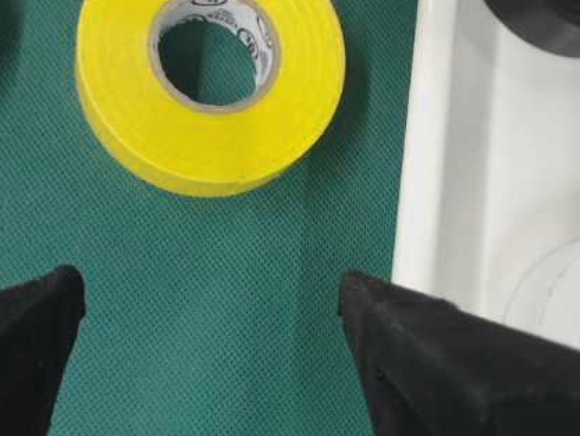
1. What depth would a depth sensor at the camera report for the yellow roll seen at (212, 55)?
From the lens, the yellow roll seen at (212, 55) is about 26.8 centimeters away.
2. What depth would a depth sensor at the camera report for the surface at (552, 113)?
From the lens, the surface at (552, 113) is about 29.3 centimeters away.
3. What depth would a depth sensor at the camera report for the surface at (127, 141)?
From the lens, the surface at (127, 141) is about 23.7 centimeters away.
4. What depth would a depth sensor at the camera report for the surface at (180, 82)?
From the lens, the surface at (180, 82) is about 26.3 centimeters away.
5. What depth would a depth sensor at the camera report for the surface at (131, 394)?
From the lens, the surface at (131, 394) is about 24.0 centimeters away.
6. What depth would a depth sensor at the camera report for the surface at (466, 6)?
From the lens, the surface at (466, 6) is about 29.4 centimeters away.
